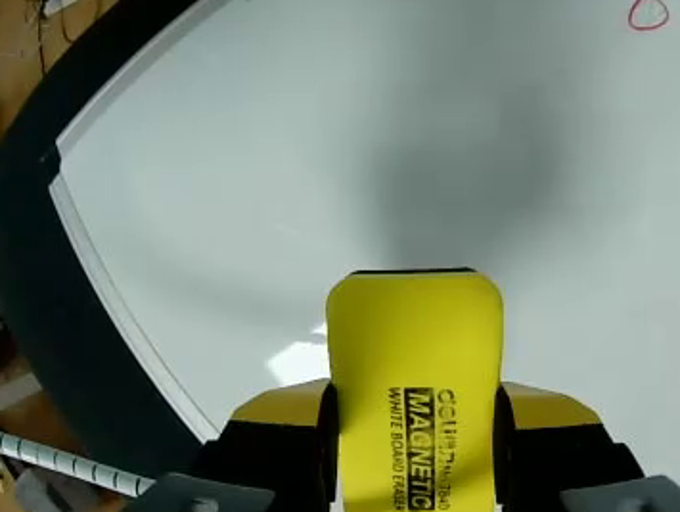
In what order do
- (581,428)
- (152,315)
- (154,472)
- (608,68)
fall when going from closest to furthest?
(581,428)
(608,68)
(152,315)
(154,472)

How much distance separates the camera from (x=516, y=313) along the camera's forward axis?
0.195 meters

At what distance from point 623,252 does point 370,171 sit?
0.480ft

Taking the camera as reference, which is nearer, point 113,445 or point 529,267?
point 529,267

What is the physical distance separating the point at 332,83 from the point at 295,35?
3.6 cm

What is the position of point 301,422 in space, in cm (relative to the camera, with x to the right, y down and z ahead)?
(-1.0, 3.7, 8.4)

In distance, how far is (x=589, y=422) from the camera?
0.234 ft

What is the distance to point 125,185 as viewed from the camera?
21.8 cm

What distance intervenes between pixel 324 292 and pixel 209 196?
8.0 cm

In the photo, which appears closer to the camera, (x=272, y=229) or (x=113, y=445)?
(x=272, y=229)

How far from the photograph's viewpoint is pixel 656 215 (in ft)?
0.579

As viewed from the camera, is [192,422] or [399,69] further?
[192,422]

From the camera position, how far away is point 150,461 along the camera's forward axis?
0.796 feet

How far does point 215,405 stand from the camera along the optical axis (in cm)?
22.5

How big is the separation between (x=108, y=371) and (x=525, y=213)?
27.8 cm

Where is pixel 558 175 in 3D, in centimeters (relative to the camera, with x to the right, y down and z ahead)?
(11.2, -4.0, 18.3)

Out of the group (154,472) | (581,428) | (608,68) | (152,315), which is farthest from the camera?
(154,472)

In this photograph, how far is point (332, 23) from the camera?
19.0cm

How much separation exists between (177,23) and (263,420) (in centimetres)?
22.6

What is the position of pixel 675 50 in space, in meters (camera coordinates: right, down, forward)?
(0.202, -0.124, 0.160)

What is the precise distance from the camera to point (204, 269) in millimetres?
216

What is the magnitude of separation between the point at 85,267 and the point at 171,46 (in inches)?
5.81

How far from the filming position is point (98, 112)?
0.217 metres
